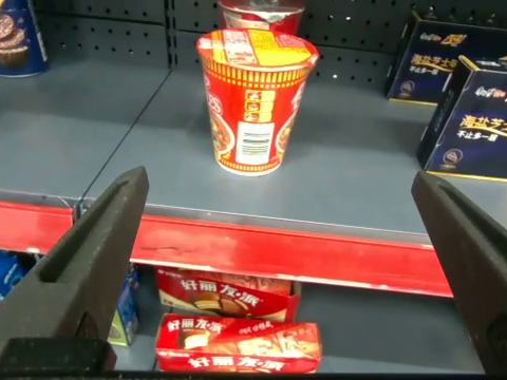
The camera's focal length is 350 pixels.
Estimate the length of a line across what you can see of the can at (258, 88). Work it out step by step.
Physical size ≈ 12.8 cm
Edge pixels: (258, 30), (258, 175)
Apparent size = 175 − 30 = 145 px
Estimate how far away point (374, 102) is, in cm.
47.8
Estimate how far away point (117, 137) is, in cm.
35.8
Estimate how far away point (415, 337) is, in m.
0.655
